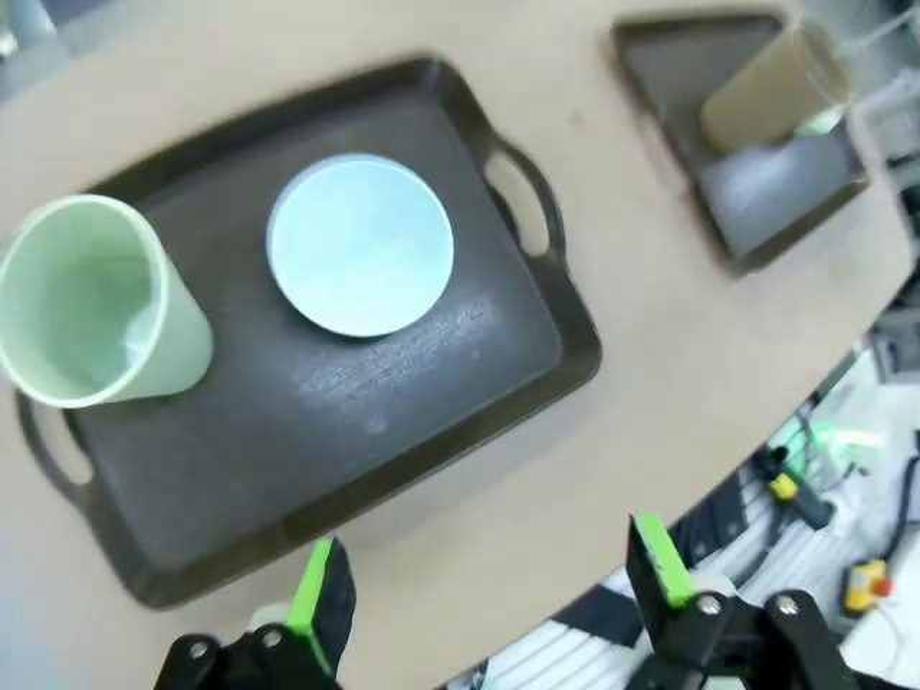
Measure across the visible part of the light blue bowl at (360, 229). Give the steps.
Actual size ≈ 11.4 cm
Edges: (268, 245), (452, 245)
Size in pixels = 452 - 268 = 184 px
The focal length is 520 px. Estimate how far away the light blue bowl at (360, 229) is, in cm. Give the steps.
Distance from the camera = focal length × actual size / size in pixels = 520 × 11.4 / 184 = 32.2 cm
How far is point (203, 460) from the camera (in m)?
0.320
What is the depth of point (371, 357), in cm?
35.7
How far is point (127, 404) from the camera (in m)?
0.307
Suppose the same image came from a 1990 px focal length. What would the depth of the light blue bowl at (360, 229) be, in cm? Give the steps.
Distance from the camera = focal length × actual size / size in pixels = 1990 × 11.4 / 184 = 123.3 cm
